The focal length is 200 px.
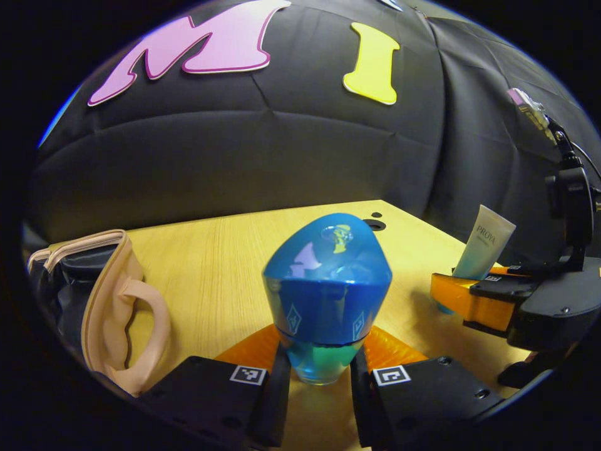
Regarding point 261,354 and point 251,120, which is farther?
point 251,120

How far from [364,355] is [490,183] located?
2.325ft

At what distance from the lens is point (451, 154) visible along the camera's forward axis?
1.600 feet

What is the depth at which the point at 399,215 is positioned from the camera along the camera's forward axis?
1.503 ft

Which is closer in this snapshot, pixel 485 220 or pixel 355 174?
pixel 485 220

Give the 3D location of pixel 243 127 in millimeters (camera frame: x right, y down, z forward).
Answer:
(-104, -193, 308)

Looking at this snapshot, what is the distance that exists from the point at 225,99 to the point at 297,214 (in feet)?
1.001

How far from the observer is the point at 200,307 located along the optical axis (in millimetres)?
201

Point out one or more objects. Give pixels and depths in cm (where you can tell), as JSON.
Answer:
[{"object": "blue bottle", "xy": [326, 295], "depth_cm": 6.2}, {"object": "pink suitcase", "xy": [109, 300]}, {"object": "wooden table", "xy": [216, 270], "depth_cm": 26.8}, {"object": "tube", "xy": [485, 241], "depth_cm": 12.2}]

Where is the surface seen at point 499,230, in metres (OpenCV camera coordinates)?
(0.164, 0.003, 0.107)

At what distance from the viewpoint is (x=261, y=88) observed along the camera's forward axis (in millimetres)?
271

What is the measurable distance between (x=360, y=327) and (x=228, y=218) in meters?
0.398

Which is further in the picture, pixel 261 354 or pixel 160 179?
pixel 160 179

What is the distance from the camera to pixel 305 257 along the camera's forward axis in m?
0.072

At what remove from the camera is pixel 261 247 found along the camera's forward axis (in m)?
0.325

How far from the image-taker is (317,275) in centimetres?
6.3

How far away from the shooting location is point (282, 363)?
80 mm

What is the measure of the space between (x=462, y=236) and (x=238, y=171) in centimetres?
70.8
